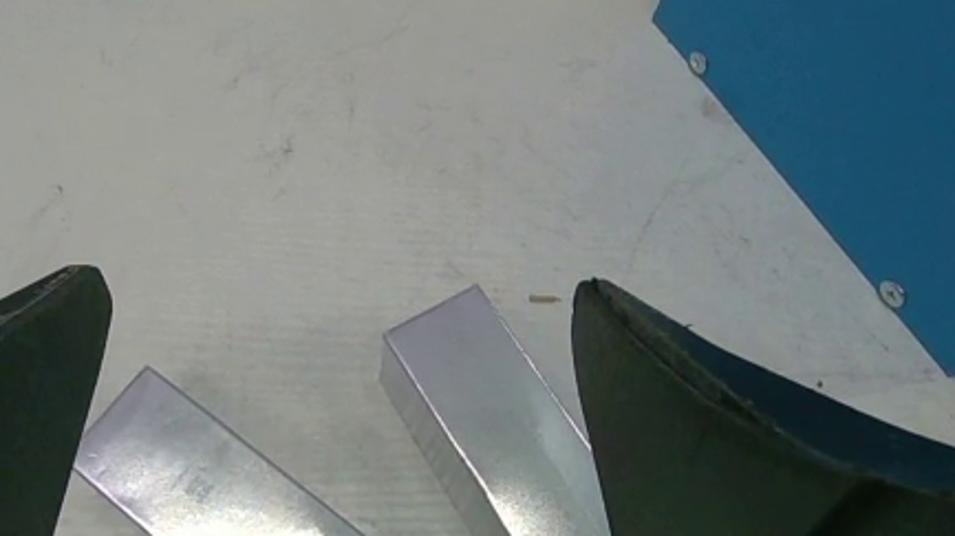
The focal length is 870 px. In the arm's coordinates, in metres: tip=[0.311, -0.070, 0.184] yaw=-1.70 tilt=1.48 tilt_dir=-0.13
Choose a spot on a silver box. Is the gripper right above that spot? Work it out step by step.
Silver box: pixel (510, 459)
Spot straight below the gripper: (336, 498)
Gap right in the picture ≈ 0.052 m
Gap up in the picture ≈ 0.012 m
Picture right, in the arm's axes = (cos(yaw), sin(yaw)) = (cos(-1.70), sin(-1.70)) = (-0.129, -0.992)
Picture up, in the arm's axes = (-sin(yaw), cos(yaw)) = (0.992, -0.129)
Move = gap right * picture right + gap up * picture up = 0.052 * (-0.129, -0.992) + 0.012 * (0.992, -0.129) = (0.005, -0.053) m
Goal = tip + move = (0.311, -0.070) + (0.005, -0.053) = (0.316, -0.123) m
Length of the move = sqrt(0.005^2 + (-0.053)^2) = 0.053 m
Lined up (within 0.02 m)? 0.053 >= 0.02, so no
